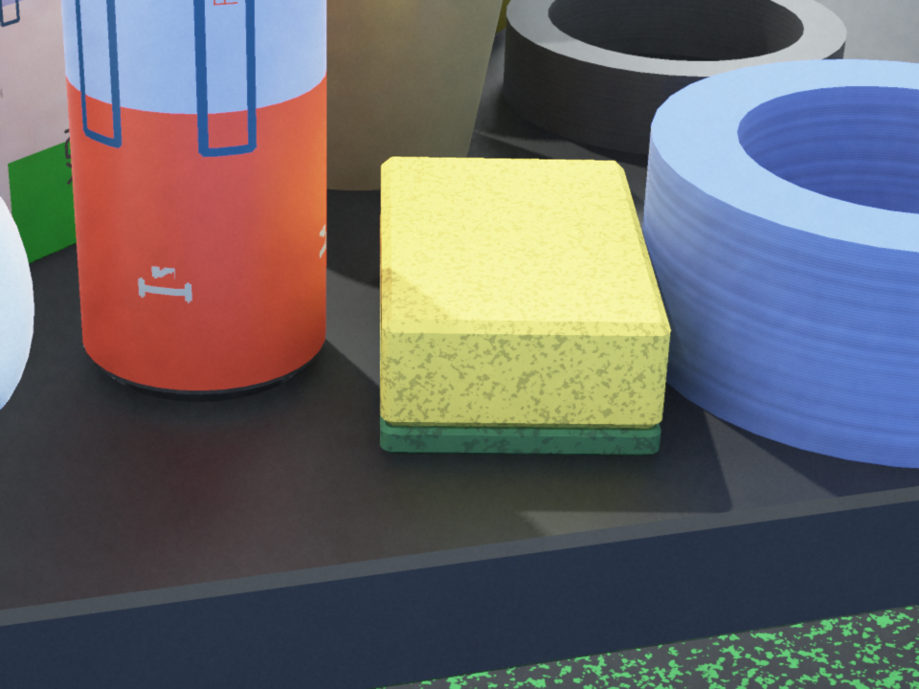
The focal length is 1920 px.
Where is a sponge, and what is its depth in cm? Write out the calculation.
Position in the image: (517, 310)
Edge pixels: (380, 305), (664, 308)
Span in pixels = √((664 − 380)² + (308 − 305)²) = 284 px
Real span ≈ 5.7 cm
Distance from the camera = focal length × real span / span in pixels = 1920 × 5.7 / 284 = 38.5 cm
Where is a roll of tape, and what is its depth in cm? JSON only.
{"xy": [634, 86], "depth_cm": 53.2}
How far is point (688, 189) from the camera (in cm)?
39.9
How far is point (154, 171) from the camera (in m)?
0.379
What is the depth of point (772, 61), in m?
0.541
